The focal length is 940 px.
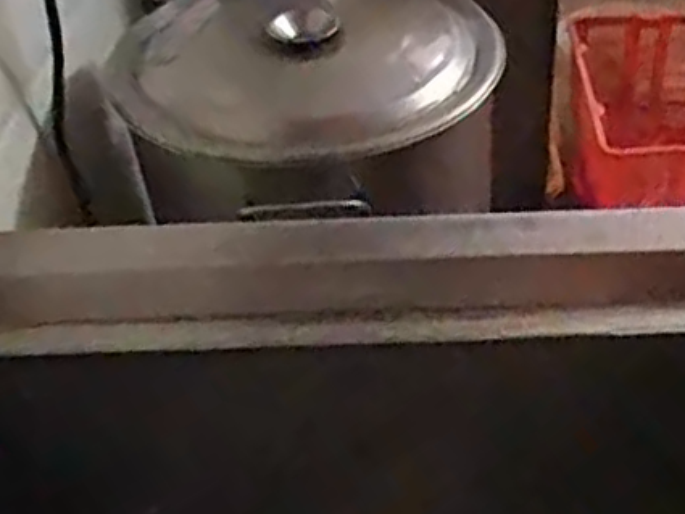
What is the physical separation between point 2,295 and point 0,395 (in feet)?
0.220

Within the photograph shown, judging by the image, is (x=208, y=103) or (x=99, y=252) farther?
(x=208, y=103)

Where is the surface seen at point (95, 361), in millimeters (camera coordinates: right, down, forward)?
(-132, 57, 522)

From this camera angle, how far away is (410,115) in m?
0.773

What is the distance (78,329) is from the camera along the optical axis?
1.769 feet

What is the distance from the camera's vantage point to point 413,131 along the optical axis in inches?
29.62

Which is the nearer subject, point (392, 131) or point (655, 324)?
point (655, 324)

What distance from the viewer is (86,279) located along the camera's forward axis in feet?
1.817

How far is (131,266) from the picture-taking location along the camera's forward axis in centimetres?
55.2

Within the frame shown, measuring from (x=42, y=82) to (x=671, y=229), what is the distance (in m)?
0.562

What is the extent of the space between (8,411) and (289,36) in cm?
44.7

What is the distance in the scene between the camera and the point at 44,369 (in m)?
0.519

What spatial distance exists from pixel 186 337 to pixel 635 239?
0.255 meters

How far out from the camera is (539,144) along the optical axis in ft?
4.364

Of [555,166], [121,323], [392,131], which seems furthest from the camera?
[555,166]

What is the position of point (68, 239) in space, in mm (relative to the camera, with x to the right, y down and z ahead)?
(-158, -10, 563)

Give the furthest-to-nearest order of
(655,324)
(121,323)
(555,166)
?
(555,166), (121,323), (655,324)

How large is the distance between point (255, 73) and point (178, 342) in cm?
41.6

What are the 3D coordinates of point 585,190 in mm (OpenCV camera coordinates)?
(346, -94, 1307)

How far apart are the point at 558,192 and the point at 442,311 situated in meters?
0.854

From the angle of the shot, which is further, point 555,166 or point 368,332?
point 555,166

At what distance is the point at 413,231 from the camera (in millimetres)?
535

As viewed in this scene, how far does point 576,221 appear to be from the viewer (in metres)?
0.523
